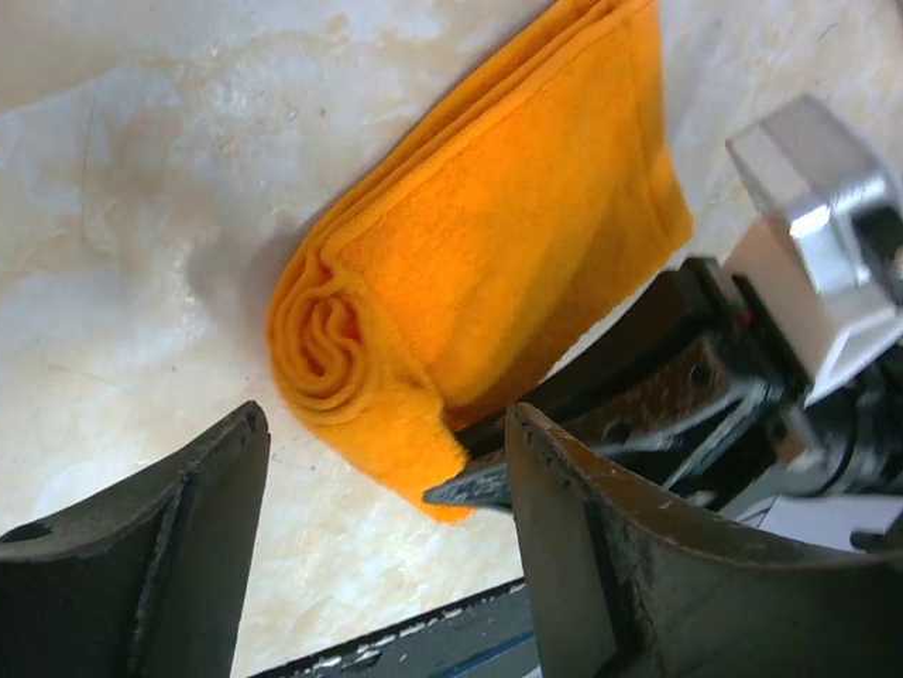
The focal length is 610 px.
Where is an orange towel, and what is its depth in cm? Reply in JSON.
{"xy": [514, 219], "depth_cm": 22.0}
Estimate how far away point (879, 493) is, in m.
0.211
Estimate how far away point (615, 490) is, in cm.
9.1
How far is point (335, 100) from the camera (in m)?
0.172
